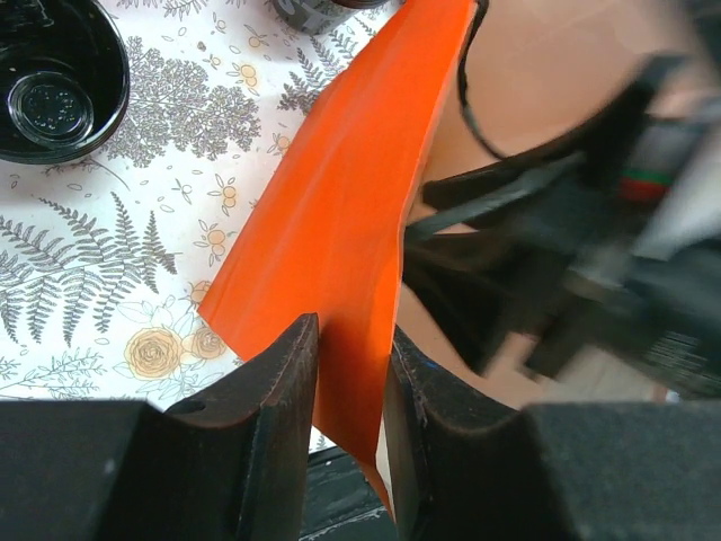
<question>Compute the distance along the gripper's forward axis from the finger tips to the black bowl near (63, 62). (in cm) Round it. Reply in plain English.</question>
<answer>Counting only the direction the gripper points, the black bowl near (63, 62) is ahead of the jaw tips by 18 centimeters.</answer>
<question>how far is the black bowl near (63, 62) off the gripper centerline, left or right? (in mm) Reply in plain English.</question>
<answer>To line the gripper up with the black bowl near (63, 62), it needs to move 174 millimeters to the left.</answer>
